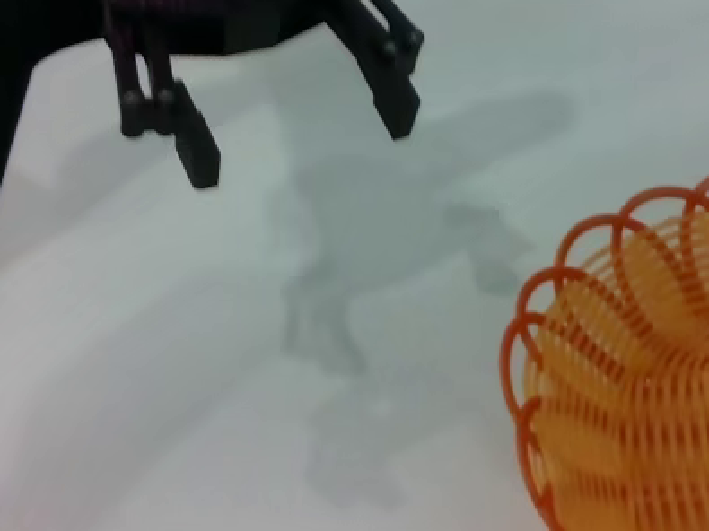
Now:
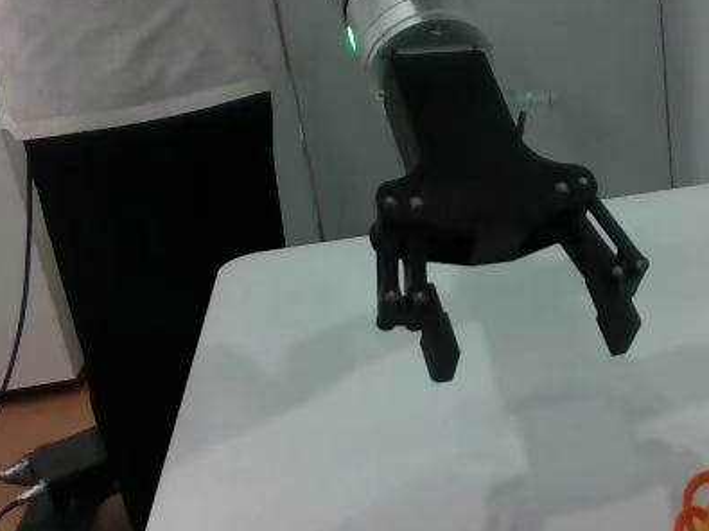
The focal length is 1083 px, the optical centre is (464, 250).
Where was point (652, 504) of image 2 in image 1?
[508, 296]
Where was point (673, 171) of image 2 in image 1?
out of view
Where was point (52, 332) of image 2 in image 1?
out of view
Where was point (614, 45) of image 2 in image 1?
out of view
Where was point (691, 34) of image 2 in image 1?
out of view
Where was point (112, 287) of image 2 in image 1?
out of view
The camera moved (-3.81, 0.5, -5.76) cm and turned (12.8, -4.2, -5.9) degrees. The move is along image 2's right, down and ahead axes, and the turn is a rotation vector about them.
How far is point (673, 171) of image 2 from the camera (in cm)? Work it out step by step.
Same point in image 1: out of view, so can't triangulate
Depth by eye ≈ 201.0 cm
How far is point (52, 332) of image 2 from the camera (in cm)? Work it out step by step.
Same point in image 1: out of view, so can't triangulate
Depth by eye ≈ 217.8 cm
